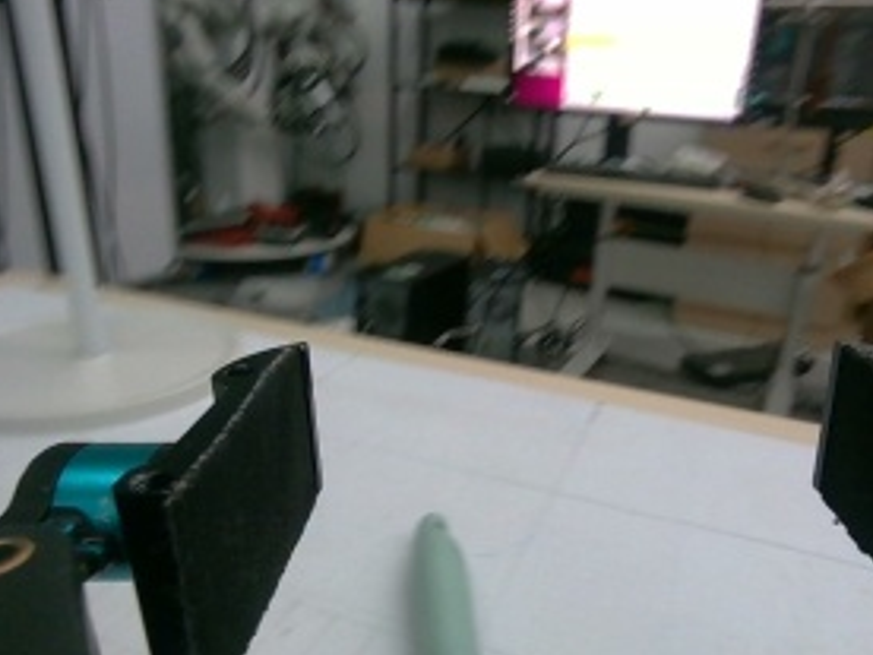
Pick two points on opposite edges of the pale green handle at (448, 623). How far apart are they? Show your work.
Real size ≈ 2.1 cm
Endpoints: (420, 628), (473, 620)
Size in the image = sqrt((473 - 420)^2 + (628 - 620)^2) = 54 px
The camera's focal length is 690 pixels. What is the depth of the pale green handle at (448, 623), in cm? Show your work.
Distance from the camera = focal length * real size / size in the image = 690 * 2.1 / 54 = 26.8 cm
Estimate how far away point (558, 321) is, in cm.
261.9
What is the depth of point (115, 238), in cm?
234.1
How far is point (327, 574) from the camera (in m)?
0.31
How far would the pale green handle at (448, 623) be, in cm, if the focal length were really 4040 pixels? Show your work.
Distance from the camera = focal length * real size / size in the image = 4040 * 2.1 / 54 = 157.1 cm
